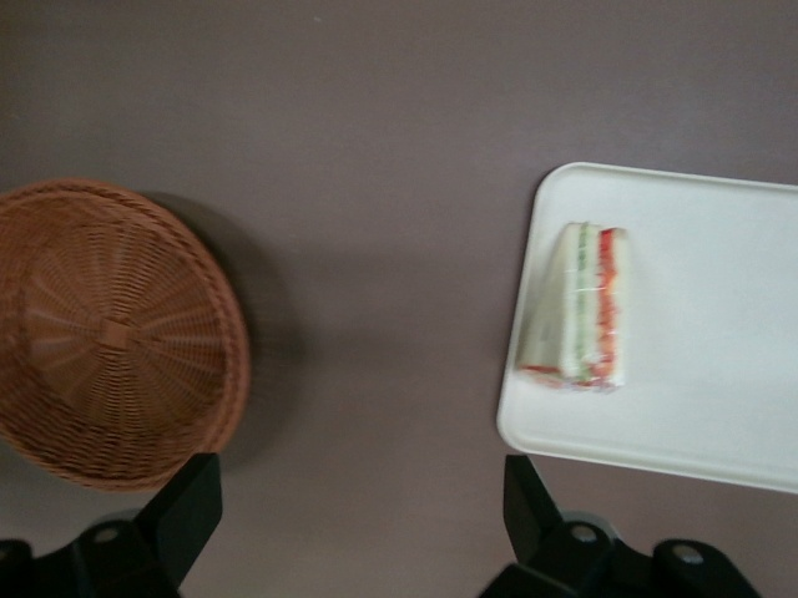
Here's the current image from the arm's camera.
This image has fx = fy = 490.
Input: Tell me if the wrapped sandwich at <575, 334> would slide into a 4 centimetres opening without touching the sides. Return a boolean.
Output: false
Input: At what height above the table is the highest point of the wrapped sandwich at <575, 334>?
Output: 6.0 centimetres
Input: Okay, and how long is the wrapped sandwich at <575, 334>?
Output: 13.9 centimetres
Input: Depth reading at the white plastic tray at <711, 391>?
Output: 43.5 centimetres
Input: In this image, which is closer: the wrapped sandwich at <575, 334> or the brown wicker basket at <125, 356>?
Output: the wrapped sandwich
